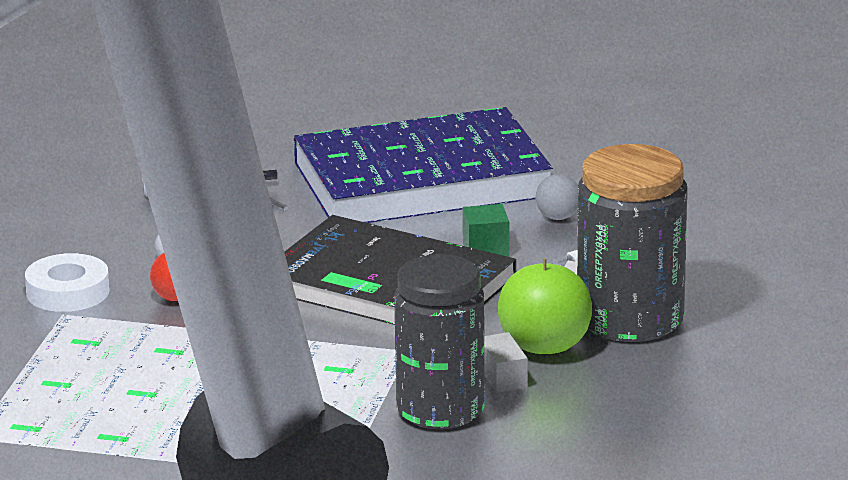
Prompt: From where this photo was taken, how far away is the book located at (421, 165)?
Response: 10 ft

Prompt: distance camera the block located at (504, 363)
Response: 9 ft

Prompt: Is point (238, 103) further away from the camera than the ball located at (557, 197)? Yes or no?
Response: No

Prompt: Please tell me the depth of the jar located at (633, 241) as seen from the camera.
Response: 9 ft

Prompt: What depth would a depth sensor at the camera report for point (614, 263)?
Response: 9 ft

Prompt: distance camera point (275, 324)
Response: 7 ft

Prompt: Is point (106, 444) less than 20 ft away from where the picture was taken? Yes or no?
Response: Yes

Prompt: How far off is point (349, 401) from the ball located at (557, 197)?
Response: 1 ft

